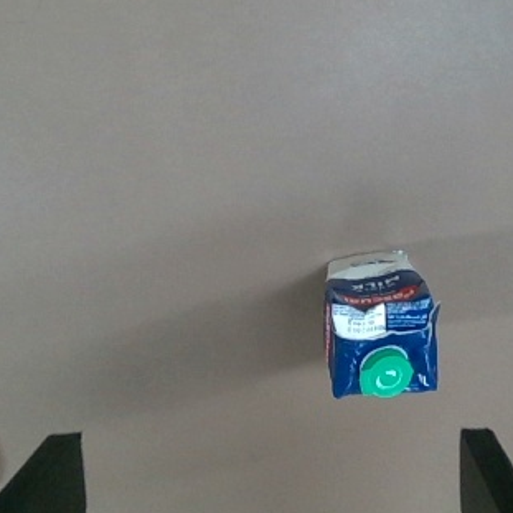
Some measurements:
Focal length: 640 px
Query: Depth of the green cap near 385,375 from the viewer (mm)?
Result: About 408 mm.
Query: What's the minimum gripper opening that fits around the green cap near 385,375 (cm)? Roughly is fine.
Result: Around 3 cm across.
